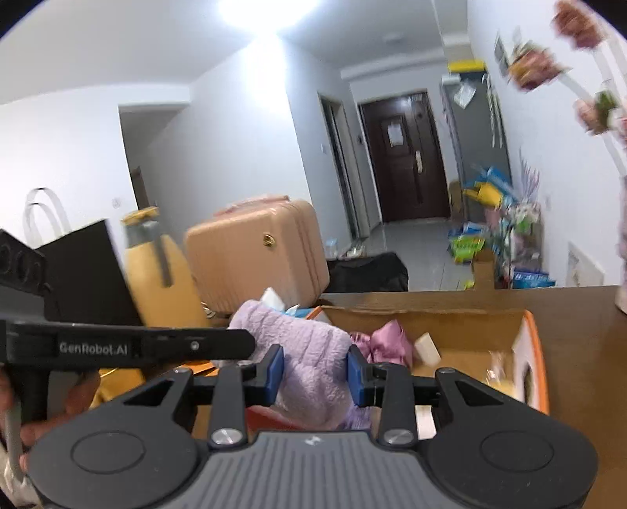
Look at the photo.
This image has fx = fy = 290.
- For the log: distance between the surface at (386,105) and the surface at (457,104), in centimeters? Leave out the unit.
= 205.4
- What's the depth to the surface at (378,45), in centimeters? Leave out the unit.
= 280.6
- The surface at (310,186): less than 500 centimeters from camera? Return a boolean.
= True
